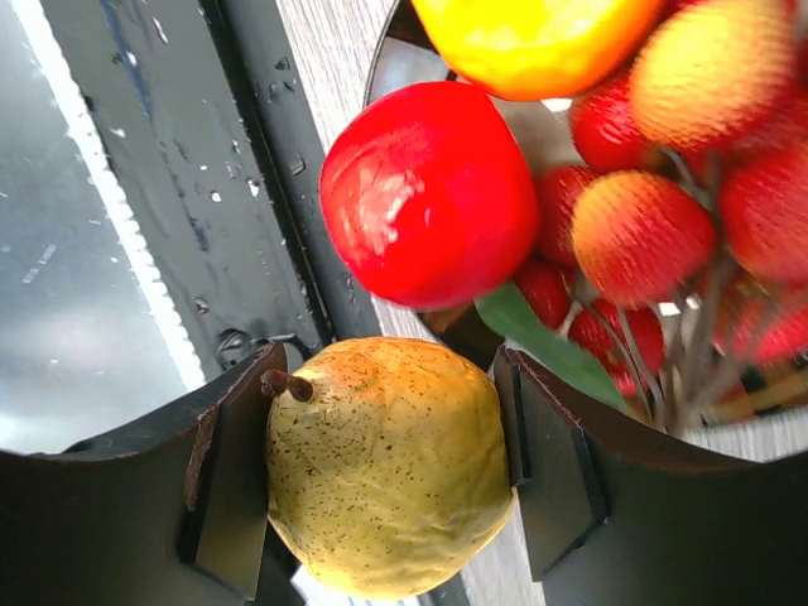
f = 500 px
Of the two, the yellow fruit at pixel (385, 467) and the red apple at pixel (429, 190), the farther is the red apple.
